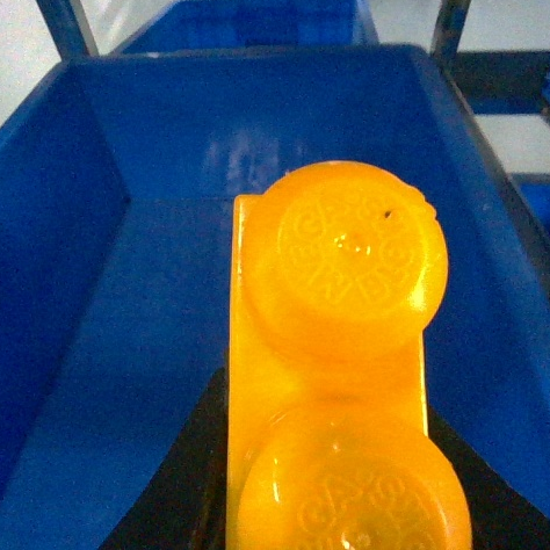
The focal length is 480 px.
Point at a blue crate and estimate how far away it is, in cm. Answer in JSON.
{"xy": [319, 19], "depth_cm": 79.2}
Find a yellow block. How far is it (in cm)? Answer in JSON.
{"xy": [340, 262], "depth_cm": 6.1}
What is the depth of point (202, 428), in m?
0.076
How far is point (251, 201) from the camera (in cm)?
7.8
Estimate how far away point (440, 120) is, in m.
0.330
